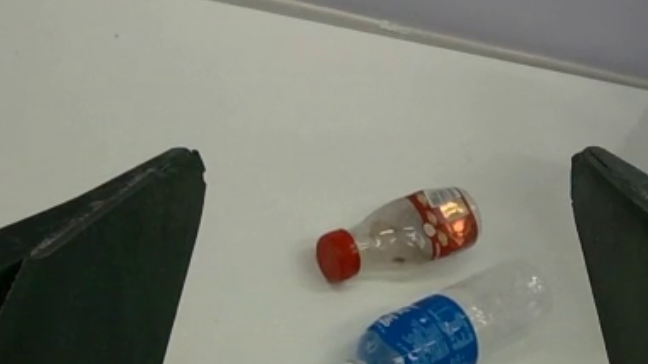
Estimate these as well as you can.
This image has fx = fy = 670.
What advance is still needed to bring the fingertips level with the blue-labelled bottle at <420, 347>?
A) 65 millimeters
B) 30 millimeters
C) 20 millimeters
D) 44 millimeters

A) 65 millimeters

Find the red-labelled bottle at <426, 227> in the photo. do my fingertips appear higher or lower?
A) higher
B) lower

A) higher

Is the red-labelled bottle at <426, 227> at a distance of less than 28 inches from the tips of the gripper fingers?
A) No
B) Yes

B) Yes

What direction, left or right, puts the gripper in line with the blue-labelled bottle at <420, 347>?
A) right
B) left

A) right

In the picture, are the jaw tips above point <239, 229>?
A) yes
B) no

A) yes

